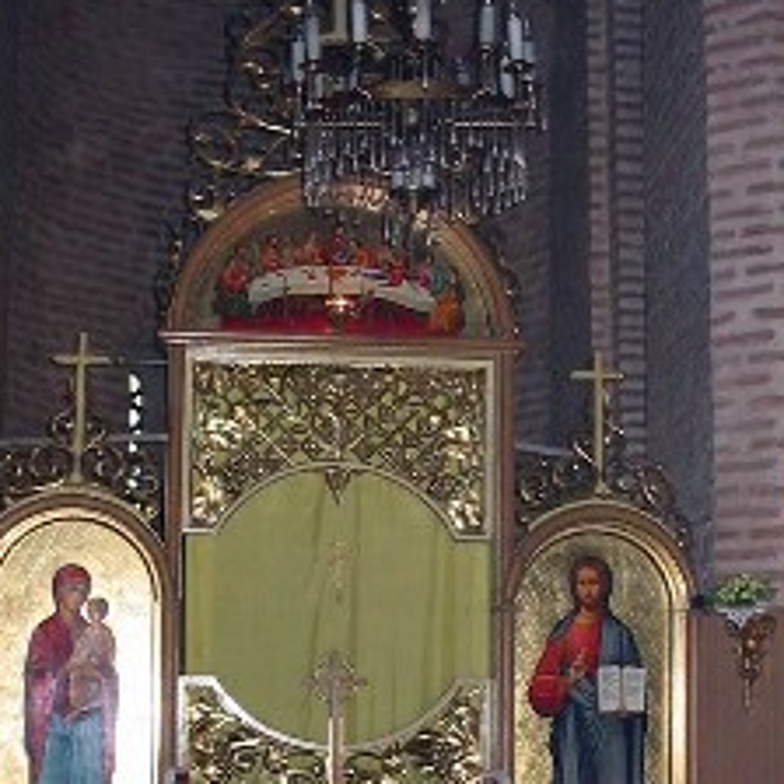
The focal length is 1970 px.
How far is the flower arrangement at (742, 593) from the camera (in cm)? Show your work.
Edges: (708, 594), (775, 589)
True size: about 27.7 cm
Size in the image = sqrt((775 - 708)^2 + (594 - 589)^2) = 67 px
Depth = focal length * true size / size in the image = 1970 * 27.7 / 67 = 814.5 cm
